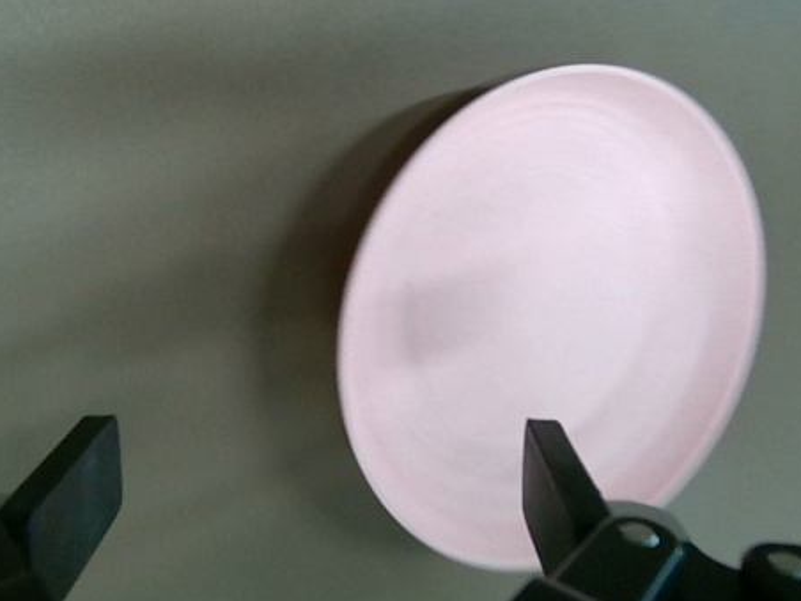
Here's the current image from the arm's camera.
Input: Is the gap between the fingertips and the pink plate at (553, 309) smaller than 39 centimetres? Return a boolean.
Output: true
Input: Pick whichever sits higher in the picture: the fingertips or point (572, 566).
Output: the fingertips
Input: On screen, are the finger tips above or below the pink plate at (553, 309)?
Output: below
